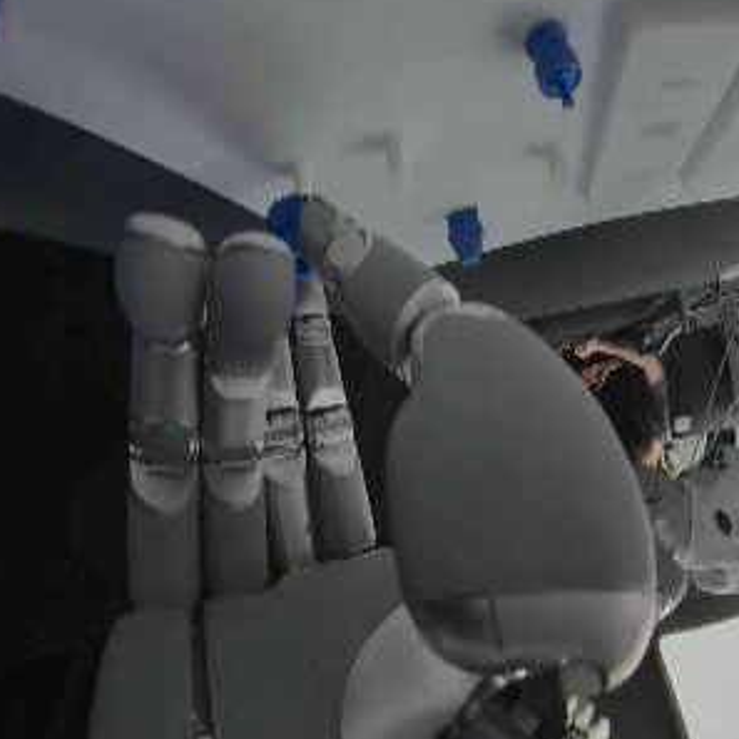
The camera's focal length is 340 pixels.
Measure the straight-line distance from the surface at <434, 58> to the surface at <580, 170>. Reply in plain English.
Roughly 10.6 cm in a straight line.

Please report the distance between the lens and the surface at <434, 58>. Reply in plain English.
Depth: 8.6 cm.

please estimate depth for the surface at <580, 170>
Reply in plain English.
It's about 14.2 cm away.

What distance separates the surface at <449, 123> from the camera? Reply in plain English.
The camera is 11.4 cm from the surface at <449, 123>.

